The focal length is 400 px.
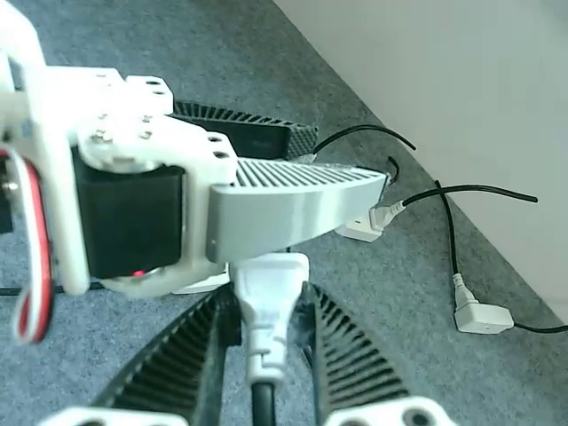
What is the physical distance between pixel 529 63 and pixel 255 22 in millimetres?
327

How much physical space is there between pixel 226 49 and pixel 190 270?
42.9 centimetres

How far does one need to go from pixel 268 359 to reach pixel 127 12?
471mm

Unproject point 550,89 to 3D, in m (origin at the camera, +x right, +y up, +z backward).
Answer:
(0.237, 0.115, -0.370)

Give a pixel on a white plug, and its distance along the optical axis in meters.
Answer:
(267, 328), 0.111 meters

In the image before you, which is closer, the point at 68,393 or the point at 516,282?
the point at 68,393

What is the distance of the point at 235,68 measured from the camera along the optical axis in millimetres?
471

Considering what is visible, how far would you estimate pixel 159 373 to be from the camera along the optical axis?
8.6cm

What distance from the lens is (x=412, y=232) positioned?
0.449m

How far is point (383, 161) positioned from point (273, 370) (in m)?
0.411

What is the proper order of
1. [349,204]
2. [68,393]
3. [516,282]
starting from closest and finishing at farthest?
1. [349,204]
2. [68,393]
3. [516,282]

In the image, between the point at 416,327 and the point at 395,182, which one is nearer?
the point at 416,327

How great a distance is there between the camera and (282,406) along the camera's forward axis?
313mm

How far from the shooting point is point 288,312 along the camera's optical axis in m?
0.115

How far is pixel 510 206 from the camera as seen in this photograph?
0.448 meters

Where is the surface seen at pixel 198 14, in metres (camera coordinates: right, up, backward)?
(-0.117, 0.243, -0.492)

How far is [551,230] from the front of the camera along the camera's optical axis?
1.402ft

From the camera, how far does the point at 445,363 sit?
0.383m
